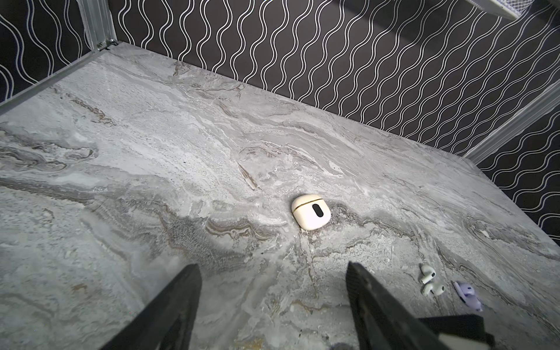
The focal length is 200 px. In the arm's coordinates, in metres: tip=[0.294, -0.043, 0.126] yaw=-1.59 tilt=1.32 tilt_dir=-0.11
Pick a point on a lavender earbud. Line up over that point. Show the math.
Lavender earbud: pixel (465, 290)
Where the gripper would land: (228, 331)
Offset right in the picture ~ 0.333 m
Offset up in the picture ~ 0.058 m
Picture right, in the arm's axes = (cos(yaw), sin(yaw)) = (cos(-1.59), sin(-1.59)) = (-0.019, -1.000)
Picture up, in the arm's axes = (-sin(yaw), cos(yaw)) = (1.000, -0.019)
Move = offset right * picture right + offset up * picture up = 0.333 * (-0.019, -1.000) + 0.058 * (1.000, -0.019) = (0.052, -0.334) m
Goal = tip + move = (0.294, -0.043) + (0.052, -0.334) = (0.346, -0.377) m
Distance to move = sqrt(0.052**2 + (-0.334)**2) = 0.338 m
Lined up already (within 0.02 m)? 0.338 >= 0.02, so no
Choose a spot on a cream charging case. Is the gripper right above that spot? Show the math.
Cream charging case: pixel (310, 209)
Where the gripper would land: (228, 331)
Offset right in the picture ~ 0.084 m
Offset up in the picture ~ 0.120 m
Picture right, in the arm's axes = (cos(yaw), sin(yaw)) = (cos(-1.59), sin(-1.59)) = (-0.019, -1.000)
Picture up, in the arm's axes = (-sin(yaw), cos(yaw)) = (1.000, -0.019)
Move = offset right * picture right + offset up * picture up = 0.084 * (-0.019, -1.000) + 0.120 * (1.000, -0.019) = (0.118, -0.086) m
Goal = tip + move = (0.294, -0.043) + (0.118, -0.086) = (0.412, -0.129) m
Distance to move = sqrt(0.118**2 + (-0.086)**2) = 0.146 m
Lined up (within 0.02 m)? 0.146 >= 0.02, so no
